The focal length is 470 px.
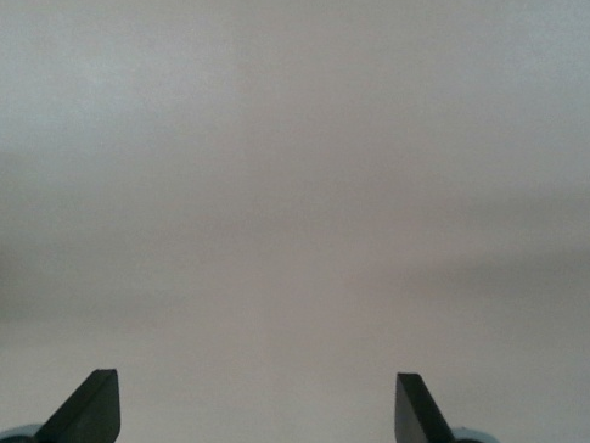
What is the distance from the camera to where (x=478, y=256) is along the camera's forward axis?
51.8 cm

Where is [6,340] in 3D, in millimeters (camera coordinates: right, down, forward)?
(-357, 147, 580)

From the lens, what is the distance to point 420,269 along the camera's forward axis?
52.5 cm

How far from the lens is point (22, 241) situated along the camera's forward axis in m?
0.553

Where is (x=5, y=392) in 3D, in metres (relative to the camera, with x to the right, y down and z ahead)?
(-0.364, 0.215, 0.590)

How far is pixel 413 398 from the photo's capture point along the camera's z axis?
131mm

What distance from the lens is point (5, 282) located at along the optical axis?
566 mm

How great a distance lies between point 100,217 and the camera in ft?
1.762

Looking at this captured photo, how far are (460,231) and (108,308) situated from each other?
0.419 m

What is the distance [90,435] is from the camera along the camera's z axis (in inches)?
5.12

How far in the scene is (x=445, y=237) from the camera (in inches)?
20.28

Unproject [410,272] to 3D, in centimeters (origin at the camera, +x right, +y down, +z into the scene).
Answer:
(12.9, 5.6, 52.6)

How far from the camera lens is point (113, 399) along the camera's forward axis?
0.147 metres
